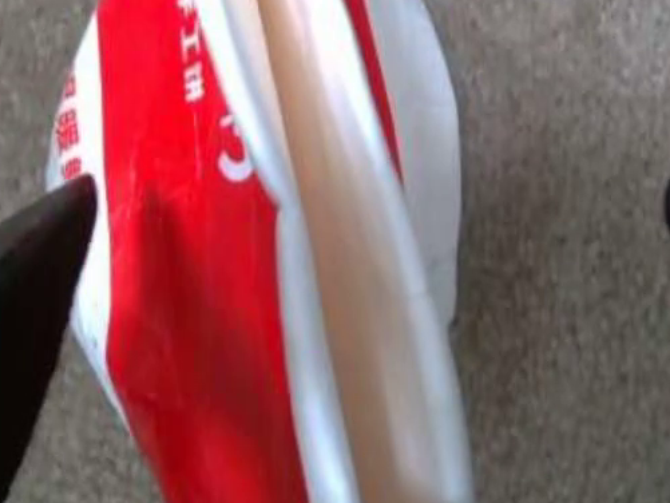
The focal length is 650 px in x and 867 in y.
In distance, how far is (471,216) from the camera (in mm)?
155

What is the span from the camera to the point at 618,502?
14.9cm

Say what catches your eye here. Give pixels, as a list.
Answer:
- wrapper (202, 272)

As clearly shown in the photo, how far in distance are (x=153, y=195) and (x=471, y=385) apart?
7.8 cm

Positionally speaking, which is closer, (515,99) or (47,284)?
(47,284)

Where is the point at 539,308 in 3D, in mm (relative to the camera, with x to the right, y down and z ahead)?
(47, 10, 153)

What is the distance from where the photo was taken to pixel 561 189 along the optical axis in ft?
0.512

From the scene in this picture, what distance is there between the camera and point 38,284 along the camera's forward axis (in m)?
0.097

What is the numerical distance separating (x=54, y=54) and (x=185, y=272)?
0.072 m

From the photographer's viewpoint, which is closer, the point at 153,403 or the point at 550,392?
the point at 153,403

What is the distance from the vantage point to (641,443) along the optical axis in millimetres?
151

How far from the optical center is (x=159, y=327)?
11.5cm

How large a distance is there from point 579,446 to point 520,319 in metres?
0.025

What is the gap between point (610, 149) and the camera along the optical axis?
157 millimetres

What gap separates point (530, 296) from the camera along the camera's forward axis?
0.503 ft

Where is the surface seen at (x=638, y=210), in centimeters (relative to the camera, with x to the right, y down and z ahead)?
(7.2, -0.7, 15.6)

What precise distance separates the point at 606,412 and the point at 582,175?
0.041 m
